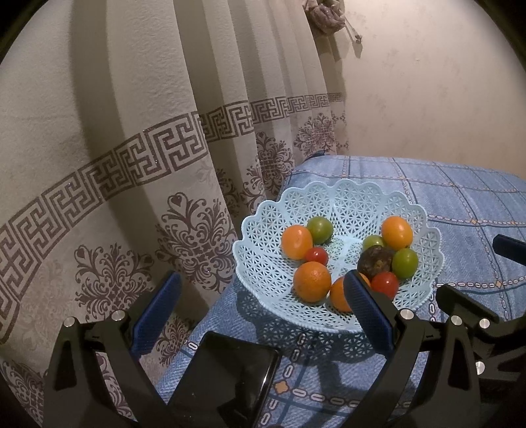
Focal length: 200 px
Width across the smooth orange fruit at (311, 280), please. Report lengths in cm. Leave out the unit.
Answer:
3.6
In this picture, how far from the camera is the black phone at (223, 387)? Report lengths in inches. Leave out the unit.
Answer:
4.8
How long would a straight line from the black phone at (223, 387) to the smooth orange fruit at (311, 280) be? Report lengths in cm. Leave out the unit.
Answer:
12.4
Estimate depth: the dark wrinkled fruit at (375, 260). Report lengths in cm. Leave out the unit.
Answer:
17.4
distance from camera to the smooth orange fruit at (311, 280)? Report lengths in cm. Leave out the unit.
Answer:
17.1
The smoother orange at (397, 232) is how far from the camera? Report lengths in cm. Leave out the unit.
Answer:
17.8
